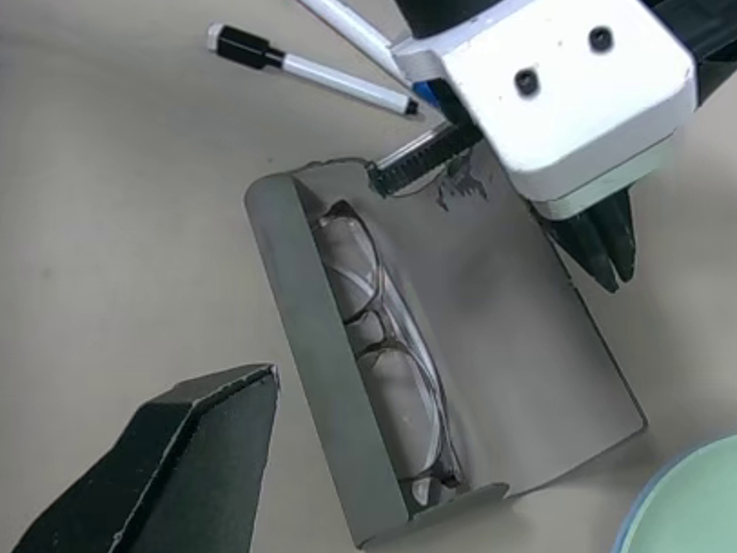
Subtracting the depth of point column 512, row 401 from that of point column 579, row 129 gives -11.3 centimetres.
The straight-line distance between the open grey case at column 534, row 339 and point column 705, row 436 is 8.6 centimetres.
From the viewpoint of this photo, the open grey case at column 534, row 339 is 28.6 centimetres away.
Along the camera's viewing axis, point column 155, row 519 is 6.7 centimetres out.
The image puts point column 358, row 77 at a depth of 36.7 centimetres.
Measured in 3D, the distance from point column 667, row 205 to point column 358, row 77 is 17.0 centimetres.
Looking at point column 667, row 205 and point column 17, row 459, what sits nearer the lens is point column 17, row 459.
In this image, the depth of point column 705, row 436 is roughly 28.9 centimetres.
